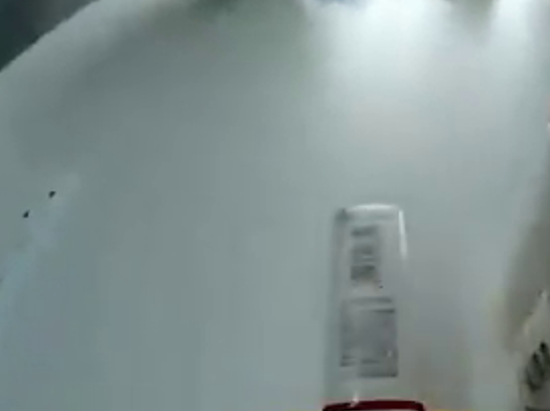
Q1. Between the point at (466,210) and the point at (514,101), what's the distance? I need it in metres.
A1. Around 0.16 m, point to point.

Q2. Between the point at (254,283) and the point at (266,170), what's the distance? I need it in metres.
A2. Around 0.11 m, point to point.

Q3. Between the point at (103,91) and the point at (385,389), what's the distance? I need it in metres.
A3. Around 0.55 m, point to point.

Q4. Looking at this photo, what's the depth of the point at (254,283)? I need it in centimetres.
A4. About 26 cm.

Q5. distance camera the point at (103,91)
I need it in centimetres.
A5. 54 cm or so.

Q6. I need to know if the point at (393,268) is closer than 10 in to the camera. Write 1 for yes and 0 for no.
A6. 1

